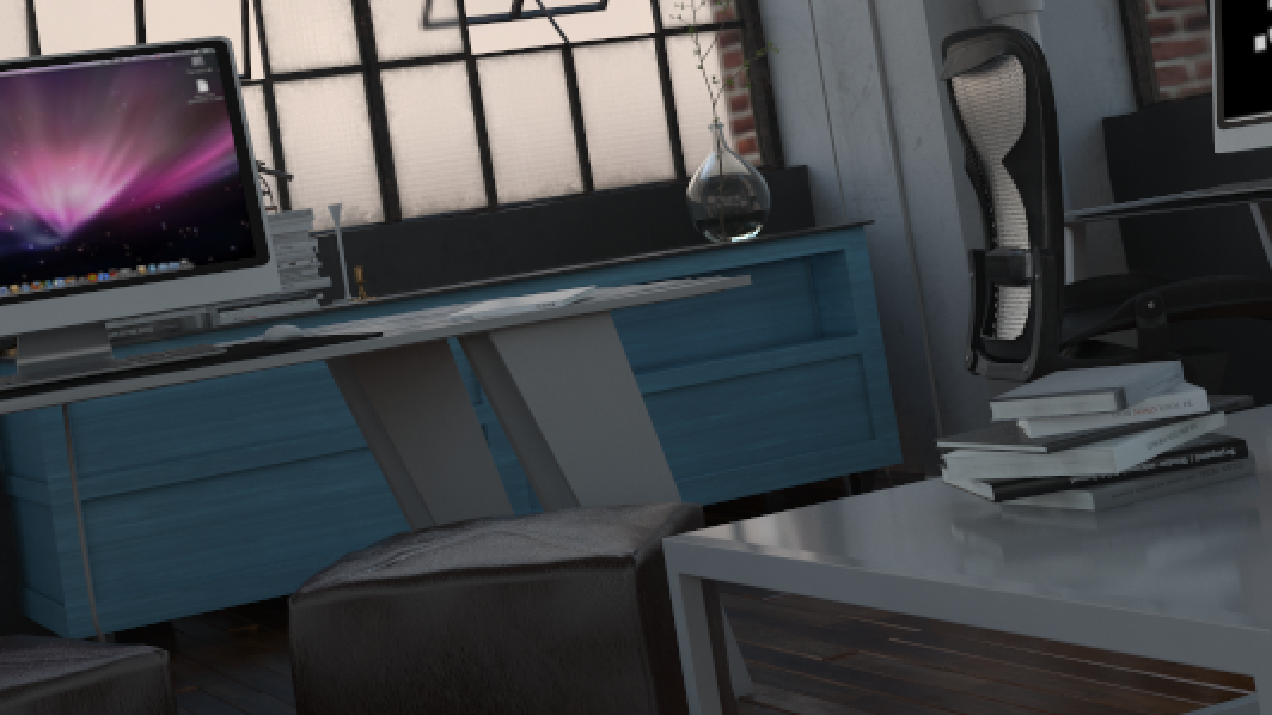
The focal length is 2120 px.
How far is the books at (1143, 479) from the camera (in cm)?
231.4
